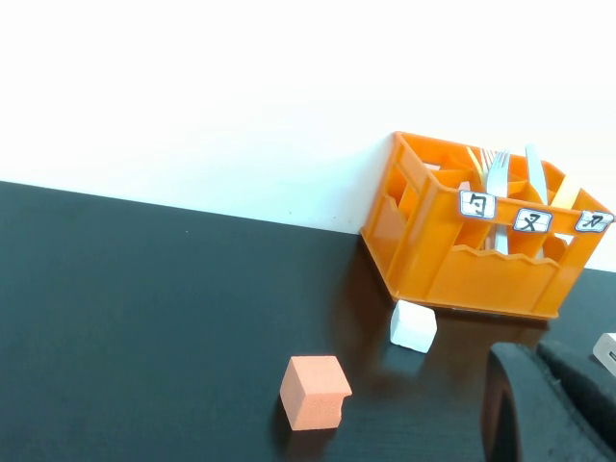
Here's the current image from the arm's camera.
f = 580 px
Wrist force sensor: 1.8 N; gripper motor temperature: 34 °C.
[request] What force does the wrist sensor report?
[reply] 1.8 N
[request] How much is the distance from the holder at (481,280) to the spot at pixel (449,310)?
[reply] 4.5 cm
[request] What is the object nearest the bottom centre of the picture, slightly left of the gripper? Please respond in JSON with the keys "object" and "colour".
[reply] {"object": "small block", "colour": "salmon-orange"}
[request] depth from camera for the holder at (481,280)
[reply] 59.5 cm
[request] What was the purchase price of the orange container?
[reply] The photo cannot show its price.
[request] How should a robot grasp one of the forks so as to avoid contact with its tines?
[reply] Grip it by the handle.
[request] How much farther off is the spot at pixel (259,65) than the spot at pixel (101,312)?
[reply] 10.5 cm
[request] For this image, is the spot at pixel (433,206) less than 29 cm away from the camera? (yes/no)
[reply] no
